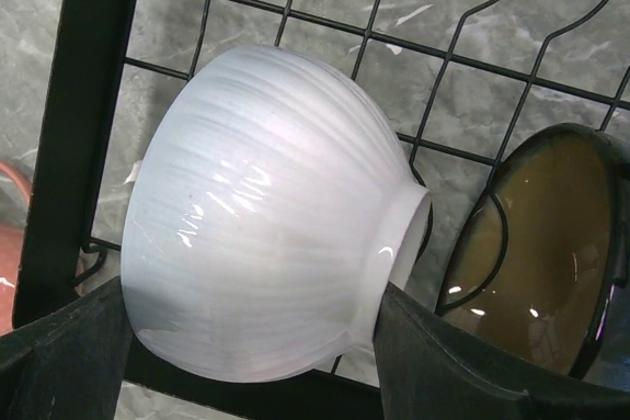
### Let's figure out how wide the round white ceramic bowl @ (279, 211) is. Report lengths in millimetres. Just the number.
82

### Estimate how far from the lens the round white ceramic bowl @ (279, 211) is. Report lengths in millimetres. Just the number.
120

